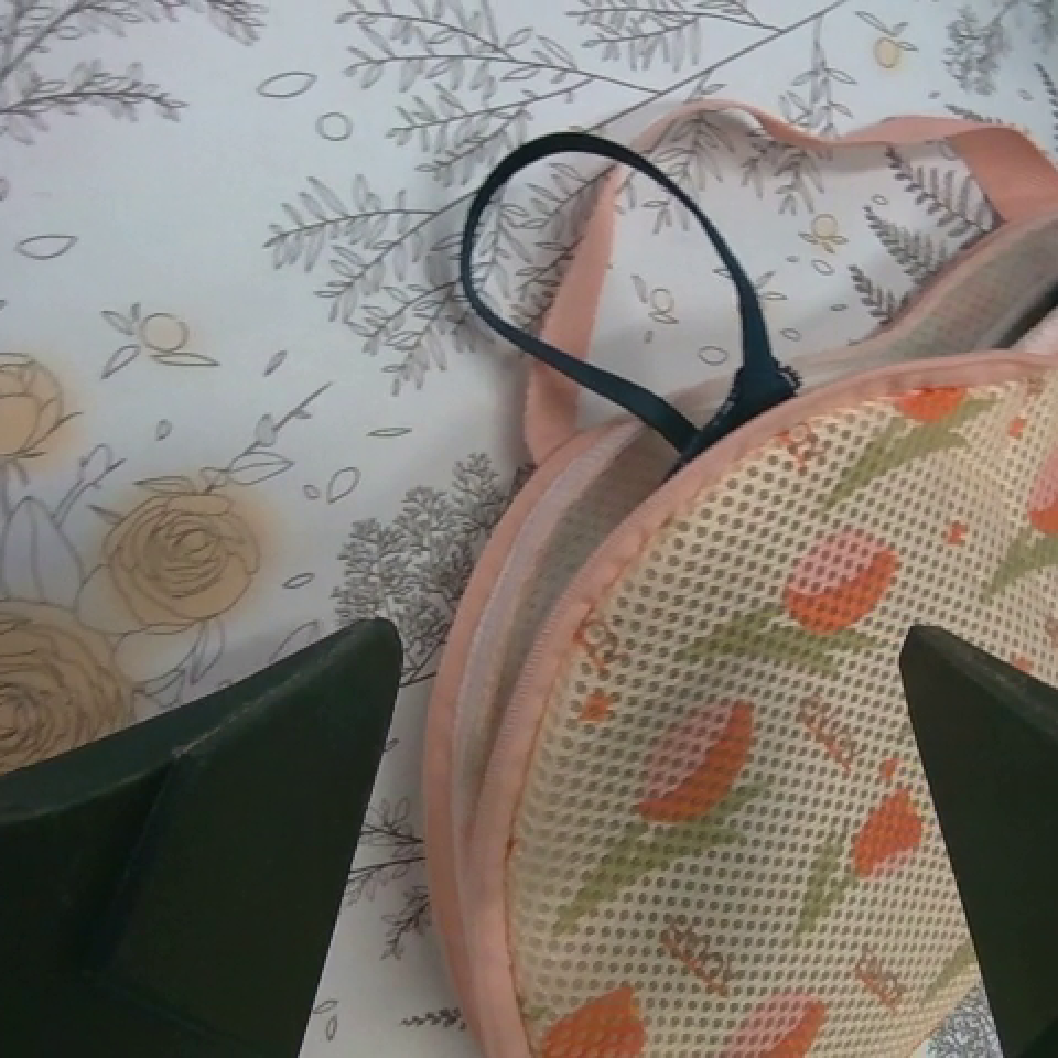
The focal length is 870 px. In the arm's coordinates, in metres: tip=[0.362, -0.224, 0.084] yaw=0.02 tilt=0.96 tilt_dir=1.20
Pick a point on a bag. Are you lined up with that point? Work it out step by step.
Bag: pixel (691, 860)
Going straight down, the gripper lands at: (627, 635)
Offset right in the image ≈ 0.017 m
Offset up in the image ≈ -0.046 m
Image right, in the arm's axes = (cos(yaw), sin(yaw)) = (cos(0.02), sin(0.02)) = (1.000, 0.020)
Image up, in the arm's axes = (-sin(yaw), cos(yaw)) = (-0.020, 1.000)
Move = offset right × image right + offset up × image up = 0.017 × (1.000, 0.020) + (-0.046) × (-0.020, 1.000) = (0.018, -0.046) m
Goal = tip + move = (0.362, -0.224) + (0.018, -0.046) = (0.380, -0.270) m
Distance to move = √(0.018² + (-0.046)²) = 0.049 m
Lined up (within 0.02 m)? 0.049 ≥ 0.02, so no
